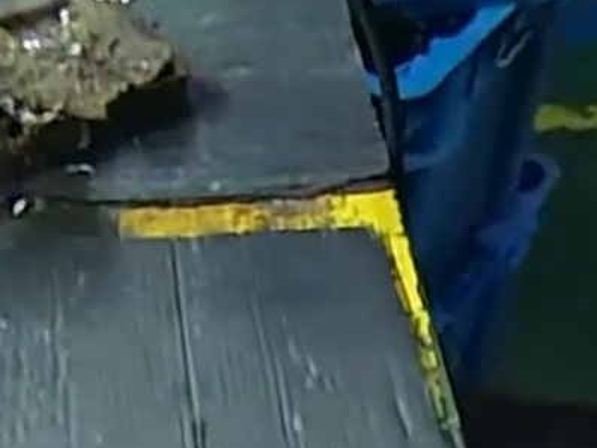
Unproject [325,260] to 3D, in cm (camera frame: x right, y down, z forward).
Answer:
(0.8, 1.1, 36.1)

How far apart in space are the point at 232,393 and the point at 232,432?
0.012 meters

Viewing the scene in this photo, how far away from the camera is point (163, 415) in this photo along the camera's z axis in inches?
12.14

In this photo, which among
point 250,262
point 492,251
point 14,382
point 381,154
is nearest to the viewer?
point 14,382

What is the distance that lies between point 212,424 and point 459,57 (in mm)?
435

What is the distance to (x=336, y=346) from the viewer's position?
331 millimetres

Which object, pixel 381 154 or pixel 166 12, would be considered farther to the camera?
pixel 166 12

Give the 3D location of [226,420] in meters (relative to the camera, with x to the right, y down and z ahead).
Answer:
(-0.019, 0.051, 0.308)

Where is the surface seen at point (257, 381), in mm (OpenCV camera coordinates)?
(-11, 42, 319)

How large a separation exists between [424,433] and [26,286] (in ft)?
0.399

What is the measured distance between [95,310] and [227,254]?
0.149 ft

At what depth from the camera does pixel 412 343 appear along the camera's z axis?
336 mm

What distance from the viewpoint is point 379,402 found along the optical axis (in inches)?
12.51

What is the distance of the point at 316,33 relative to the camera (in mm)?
455

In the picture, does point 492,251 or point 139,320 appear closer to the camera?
point 139,320

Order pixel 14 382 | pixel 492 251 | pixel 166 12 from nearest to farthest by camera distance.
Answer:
pixel 14 382
pixel 166 12
pixel 492 251

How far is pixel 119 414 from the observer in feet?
1.008

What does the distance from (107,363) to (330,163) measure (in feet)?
0.364

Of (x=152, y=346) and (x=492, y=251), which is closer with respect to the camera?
(x=152, y=346)

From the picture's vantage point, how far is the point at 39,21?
0.434 m

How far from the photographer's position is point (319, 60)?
0.439 metres

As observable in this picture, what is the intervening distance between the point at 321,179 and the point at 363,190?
0.56 inches

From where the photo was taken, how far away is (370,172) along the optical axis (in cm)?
39.0
